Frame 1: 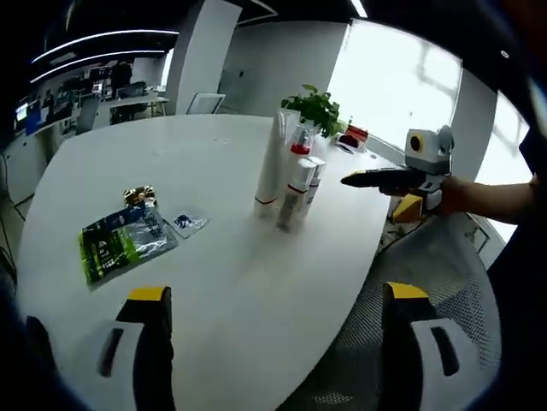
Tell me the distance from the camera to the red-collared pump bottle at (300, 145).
29.8 cm
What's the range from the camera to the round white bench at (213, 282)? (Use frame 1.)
19.9 cm
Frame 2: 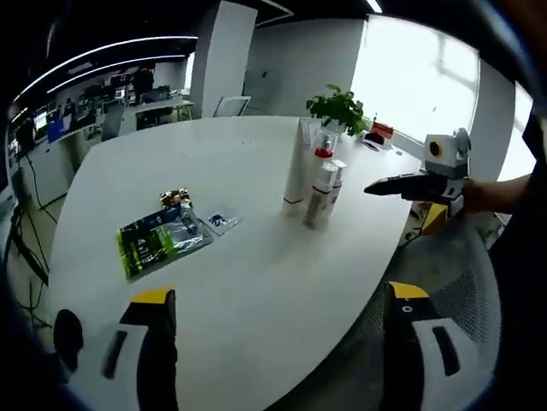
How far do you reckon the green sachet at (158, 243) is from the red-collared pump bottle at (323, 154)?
32.4 cm
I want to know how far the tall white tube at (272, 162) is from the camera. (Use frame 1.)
26.7 cm
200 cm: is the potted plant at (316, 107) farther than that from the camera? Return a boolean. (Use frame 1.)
false
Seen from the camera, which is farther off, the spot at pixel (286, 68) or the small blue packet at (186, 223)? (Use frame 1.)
the spot at pixel (286, 68)
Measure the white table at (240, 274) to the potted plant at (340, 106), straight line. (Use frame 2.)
102.5 cm
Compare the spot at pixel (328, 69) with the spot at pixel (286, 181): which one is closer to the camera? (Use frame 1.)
the spot at pixel (286, 181)
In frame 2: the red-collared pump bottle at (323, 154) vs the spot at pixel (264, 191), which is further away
the spot at pixel (264, 191)
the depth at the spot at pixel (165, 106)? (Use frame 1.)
231.0 cm
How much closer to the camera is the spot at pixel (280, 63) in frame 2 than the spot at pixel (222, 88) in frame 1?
58.5 cm
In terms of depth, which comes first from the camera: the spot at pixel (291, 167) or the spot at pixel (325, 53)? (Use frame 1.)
the spot at pixel (291, 167)
